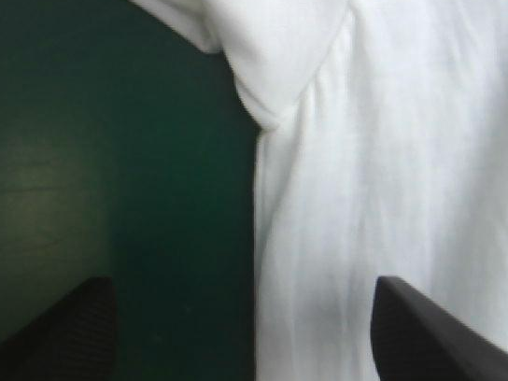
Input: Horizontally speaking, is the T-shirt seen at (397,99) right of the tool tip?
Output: yes
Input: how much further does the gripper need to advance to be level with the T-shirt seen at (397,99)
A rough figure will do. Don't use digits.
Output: thirty-three millimetres
